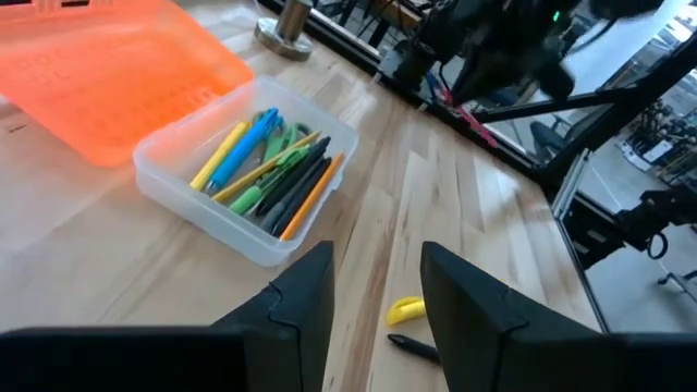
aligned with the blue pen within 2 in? nope
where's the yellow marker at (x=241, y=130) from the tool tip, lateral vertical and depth Expressed in the hand's own frame, the displacement to the yellow marker at (x=241, y=130) is 4.7 in to the left, 0.0 in up and 9.9 in forward.
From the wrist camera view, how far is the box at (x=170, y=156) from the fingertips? The gap from the gripper tips to the box at (x=170, y=156) is around 9.4 in.
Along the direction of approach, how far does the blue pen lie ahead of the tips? Looking down the gripper's axis, the fingertips are behind the blue pen by 10.7 in.
